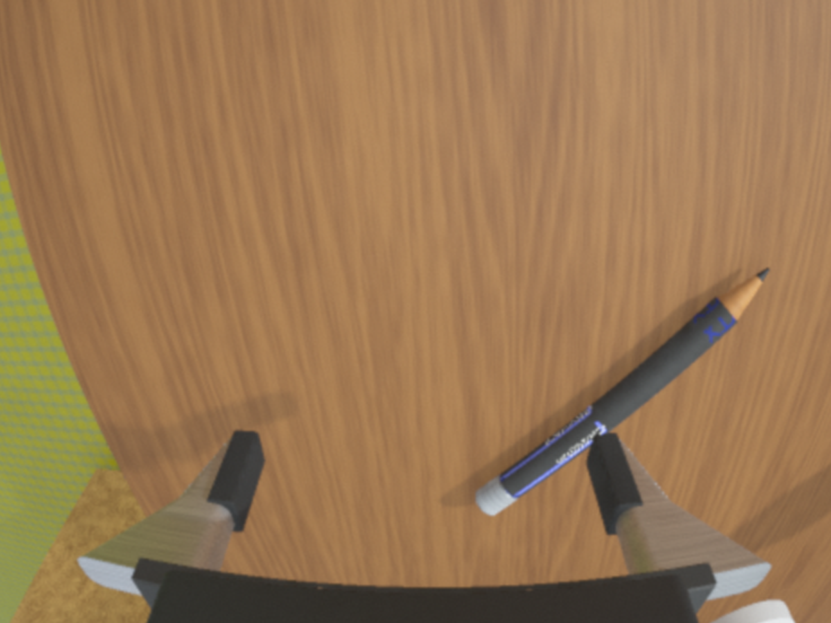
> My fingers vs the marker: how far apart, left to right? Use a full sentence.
The horizontal offset in the image from the tool tip to the marker is 0.072 m to the right.
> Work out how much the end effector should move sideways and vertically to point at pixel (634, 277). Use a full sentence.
The in-plane displacement between the gripper axis and pixel (634, 277) amounts to 0.072 m to the right and 0.016 m up.
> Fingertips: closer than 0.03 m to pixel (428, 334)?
no
